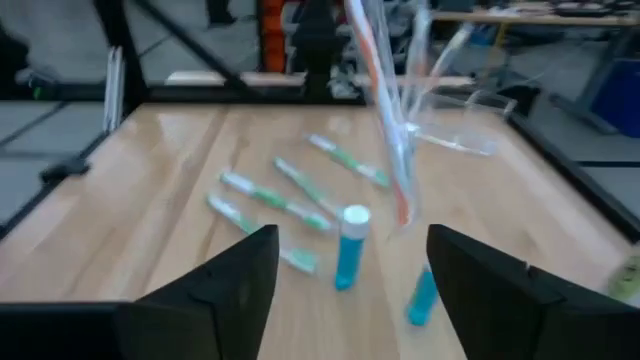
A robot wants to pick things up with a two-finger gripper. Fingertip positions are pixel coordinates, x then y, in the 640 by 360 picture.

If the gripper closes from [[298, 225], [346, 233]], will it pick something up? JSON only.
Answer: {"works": false, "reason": "finger_hits_object"}

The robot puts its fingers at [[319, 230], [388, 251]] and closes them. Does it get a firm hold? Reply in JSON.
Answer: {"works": true}

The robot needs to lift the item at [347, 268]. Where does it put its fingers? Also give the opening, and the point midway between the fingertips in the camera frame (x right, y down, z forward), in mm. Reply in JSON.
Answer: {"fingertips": [[328, 237], [378, 244]], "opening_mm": 45, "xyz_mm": [28, 53, 289]}

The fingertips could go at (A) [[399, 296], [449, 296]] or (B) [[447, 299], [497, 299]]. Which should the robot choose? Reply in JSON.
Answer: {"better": "A", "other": "misses"}

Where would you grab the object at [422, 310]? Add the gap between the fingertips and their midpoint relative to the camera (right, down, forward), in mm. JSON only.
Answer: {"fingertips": [[399, 284], [448, 314]], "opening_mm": 45, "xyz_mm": [85, 99, 271]}

